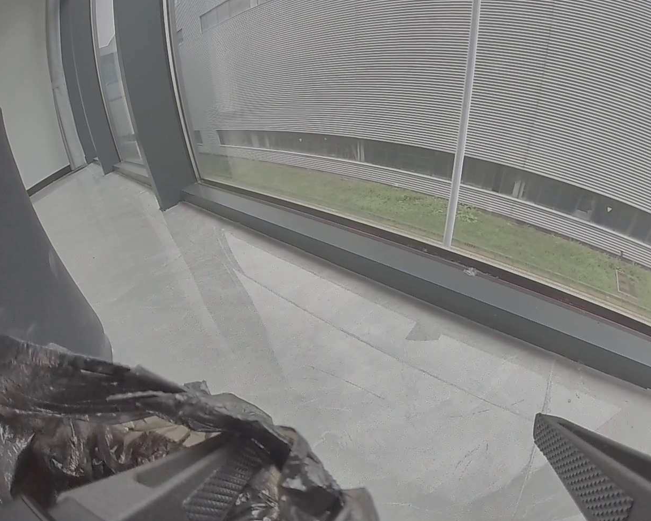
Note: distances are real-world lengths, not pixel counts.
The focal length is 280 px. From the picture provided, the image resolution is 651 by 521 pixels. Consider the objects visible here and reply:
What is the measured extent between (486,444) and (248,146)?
78.8 centimetres

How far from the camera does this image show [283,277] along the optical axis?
0.54 metres

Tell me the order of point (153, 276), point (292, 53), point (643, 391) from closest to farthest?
point (643, 391) < point (292, 53) < point (153, 276)

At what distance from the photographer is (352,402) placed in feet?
1.06

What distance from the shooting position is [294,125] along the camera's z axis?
0.57 metres

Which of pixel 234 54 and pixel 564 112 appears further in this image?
pixel 234 54

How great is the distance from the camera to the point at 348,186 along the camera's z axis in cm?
55.2

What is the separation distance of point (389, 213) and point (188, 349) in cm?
42.4

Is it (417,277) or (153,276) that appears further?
(153,276)

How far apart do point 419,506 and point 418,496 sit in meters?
0.01

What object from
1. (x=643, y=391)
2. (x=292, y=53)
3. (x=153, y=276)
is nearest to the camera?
(x=643, y=391)

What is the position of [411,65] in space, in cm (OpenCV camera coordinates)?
(11.0, -29.2, 34.9)

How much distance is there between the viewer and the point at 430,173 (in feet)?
1.36

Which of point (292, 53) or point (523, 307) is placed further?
point (292, 53)

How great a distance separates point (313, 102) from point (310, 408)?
520 mm

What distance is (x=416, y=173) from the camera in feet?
1.43

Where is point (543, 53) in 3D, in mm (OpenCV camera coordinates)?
(243, -266, 221)

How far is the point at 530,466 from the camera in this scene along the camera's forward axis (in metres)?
0.20

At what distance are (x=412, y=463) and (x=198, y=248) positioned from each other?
63.7 cm

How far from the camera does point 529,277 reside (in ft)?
1.21

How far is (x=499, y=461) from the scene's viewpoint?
22.0 cm

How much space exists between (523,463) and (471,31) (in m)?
0.55

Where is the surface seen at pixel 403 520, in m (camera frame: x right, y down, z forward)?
(0.062, 0.263, 0.202)
